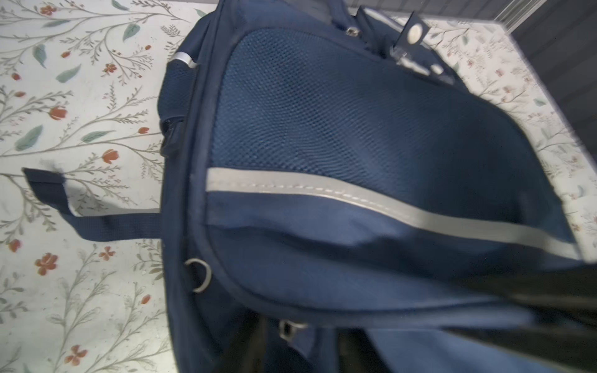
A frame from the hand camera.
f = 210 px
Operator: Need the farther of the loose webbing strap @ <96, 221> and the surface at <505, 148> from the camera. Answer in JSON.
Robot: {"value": "loose webbing strap @ <96, 221>"}
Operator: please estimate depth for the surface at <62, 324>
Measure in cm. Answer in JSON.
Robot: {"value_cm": 17.6}
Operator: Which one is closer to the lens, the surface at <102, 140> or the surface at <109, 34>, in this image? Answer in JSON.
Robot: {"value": "surface at <102, 140>"}
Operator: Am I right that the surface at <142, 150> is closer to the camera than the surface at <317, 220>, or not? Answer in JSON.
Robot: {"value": false}
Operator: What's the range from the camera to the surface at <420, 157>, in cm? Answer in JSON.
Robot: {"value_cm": 11.3}
